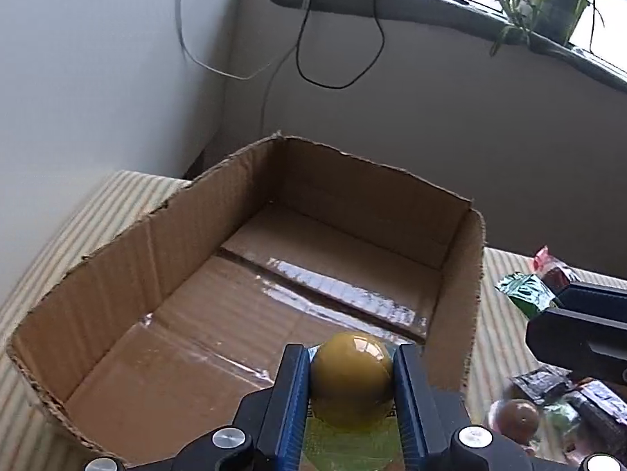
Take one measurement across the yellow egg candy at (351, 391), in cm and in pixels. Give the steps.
Actual span ≈ 2.9 cm
Endpoints: (351, 331), (351, 429)
Apparent span = 429 - 331 = 98 px
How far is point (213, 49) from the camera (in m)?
0.552
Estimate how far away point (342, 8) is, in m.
0.608
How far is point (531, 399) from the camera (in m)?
0.242
